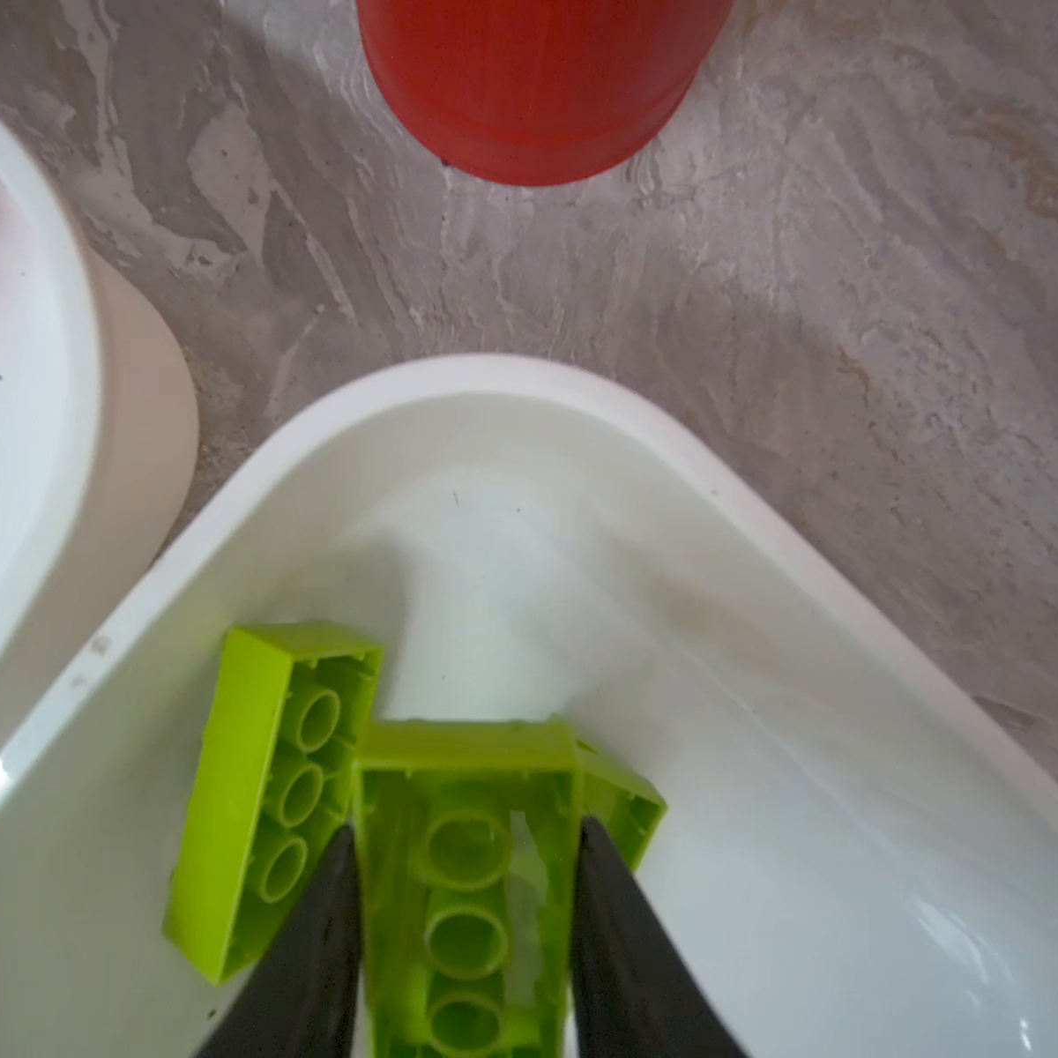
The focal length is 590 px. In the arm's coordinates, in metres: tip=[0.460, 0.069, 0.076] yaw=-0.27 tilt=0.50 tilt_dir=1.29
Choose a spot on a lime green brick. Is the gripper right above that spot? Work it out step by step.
Lime green brick: at (464, 942)
Where the gripper would land: (470, 859)
Offset right in the image ~ -0.001 m
Offset up in the image ~ -0.003 m
Image right, in the arm's axes = (cos(yaw), sin(yaw)) = (cos(-0.27), sin(-0.27)) = (0.964, -0.267)
Image up, in the arm's axes = (-sin(yaw), cos(yaw)) = (0.267, 0.964)
Move = offset right * image right + offset up * image up = -0.001 * (0.964, -0.267) + (-0.003) * (0.267, 0.964) = (-0.002, -0.003) m
New position = tip + move = (0.460, 0.069) + (-0.002, -0.003) = (0.458, 0.066) m
Distance to move = sqrt((-0.002)**2 + (-0.003)**2) = 0.004 m
Lined up (within 0.02 m)? 0.004 < 0.02, so yes
